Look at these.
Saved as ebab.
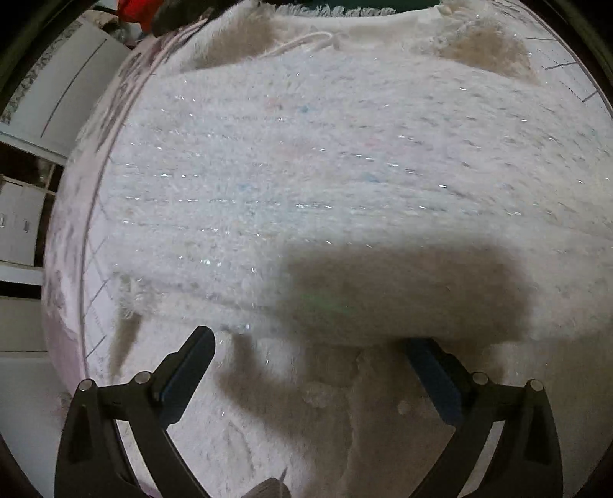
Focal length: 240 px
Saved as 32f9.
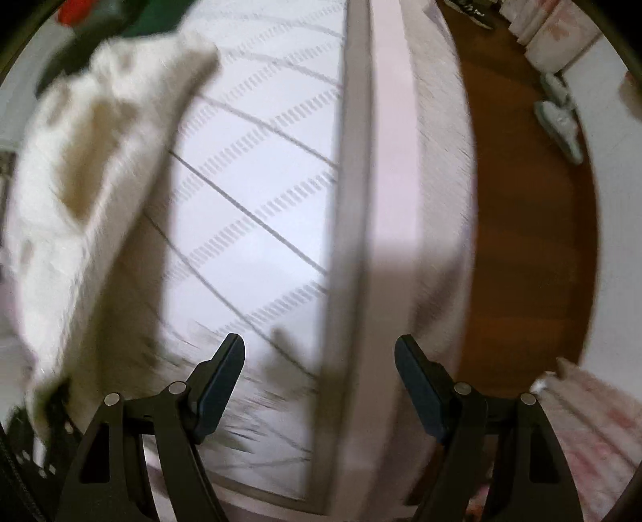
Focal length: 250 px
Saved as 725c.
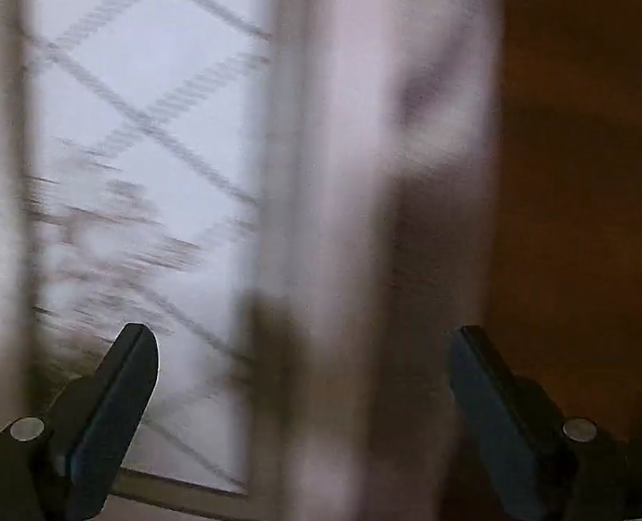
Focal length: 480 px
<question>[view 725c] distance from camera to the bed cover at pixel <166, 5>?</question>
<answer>The bed cover at pixel <166, 5> sits about 154 millimeters away.</answer>
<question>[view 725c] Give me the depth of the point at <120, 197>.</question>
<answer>174 millimeters.</answer>
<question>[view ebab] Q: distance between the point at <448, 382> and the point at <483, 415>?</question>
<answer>I get 22 millimeters.</answer>
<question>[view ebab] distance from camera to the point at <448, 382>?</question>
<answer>Around 66 millimeters.</answer>
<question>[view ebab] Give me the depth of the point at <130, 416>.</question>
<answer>I'd say 44 millimeters.</answer>
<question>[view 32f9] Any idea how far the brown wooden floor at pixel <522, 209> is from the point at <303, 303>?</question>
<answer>Just about 148 millimeters.</answer>
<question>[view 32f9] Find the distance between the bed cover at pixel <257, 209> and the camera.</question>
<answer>About 133 millimeters.</answer>
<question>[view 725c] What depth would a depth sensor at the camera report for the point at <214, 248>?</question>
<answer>It's 177 millimeters away.</answer>
